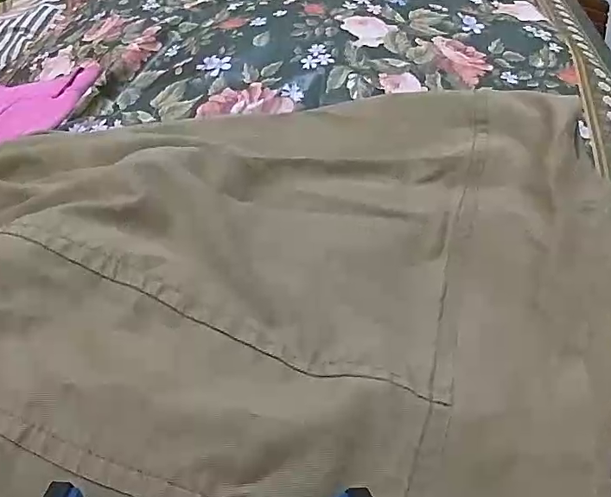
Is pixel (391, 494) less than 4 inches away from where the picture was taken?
No
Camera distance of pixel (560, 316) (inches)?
About 8 inches
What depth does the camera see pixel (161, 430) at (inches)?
About 5 inches
